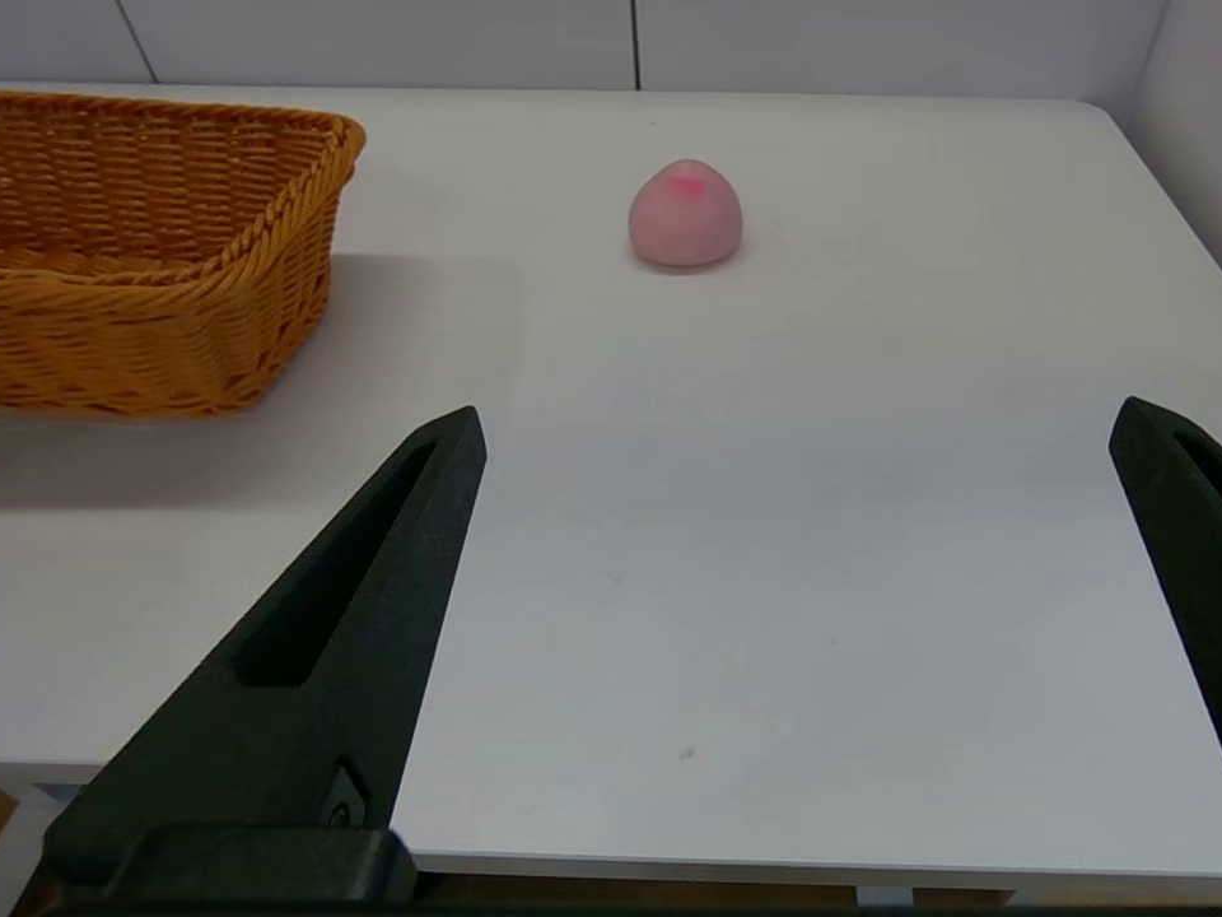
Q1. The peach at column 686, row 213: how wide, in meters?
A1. 0.063 m

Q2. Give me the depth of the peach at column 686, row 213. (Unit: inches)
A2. 17.8 in

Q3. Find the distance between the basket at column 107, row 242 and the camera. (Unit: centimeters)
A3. 46.9 cm

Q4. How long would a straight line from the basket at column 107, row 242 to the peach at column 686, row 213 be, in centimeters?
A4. 33.5 cm

